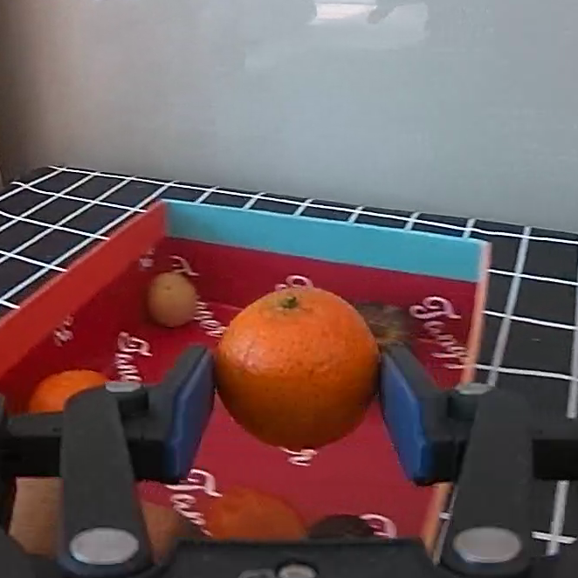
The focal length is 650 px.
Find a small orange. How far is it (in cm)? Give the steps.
Pixel: (296, 360)
Opposite edges: (261, 298), (335, 439)
Size in the image = sqrt((335 - 261)^2 + (439 - 298)^2) = 159 px
True size ≈ 3.0 cm
Distance from the camera = focal length * true size / size in the image = 650 * 3.0 / 159 = 12.3 cm
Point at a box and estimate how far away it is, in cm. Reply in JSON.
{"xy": [87, 320], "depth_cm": 27.6}
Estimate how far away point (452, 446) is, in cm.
8.9
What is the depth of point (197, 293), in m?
0.343
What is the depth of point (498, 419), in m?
0.084
